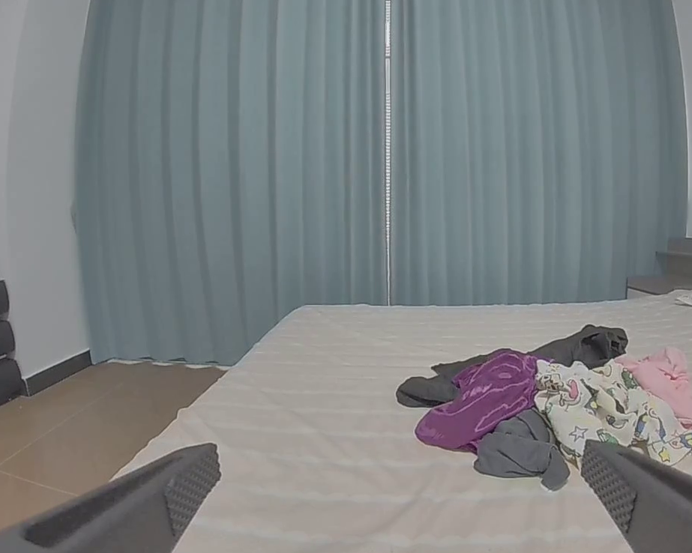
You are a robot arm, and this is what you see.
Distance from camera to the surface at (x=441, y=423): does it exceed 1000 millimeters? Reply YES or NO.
NO.
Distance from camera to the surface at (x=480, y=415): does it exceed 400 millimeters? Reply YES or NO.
YES.
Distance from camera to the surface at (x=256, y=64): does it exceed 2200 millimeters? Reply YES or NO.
NO.
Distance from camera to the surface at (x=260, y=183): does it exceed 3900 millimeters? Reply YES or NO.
NO.
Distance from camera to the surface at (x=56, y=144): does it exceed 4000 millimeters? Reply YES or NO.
NO.
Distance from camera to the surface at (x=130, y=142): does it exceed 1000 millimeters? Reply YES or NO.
YES.
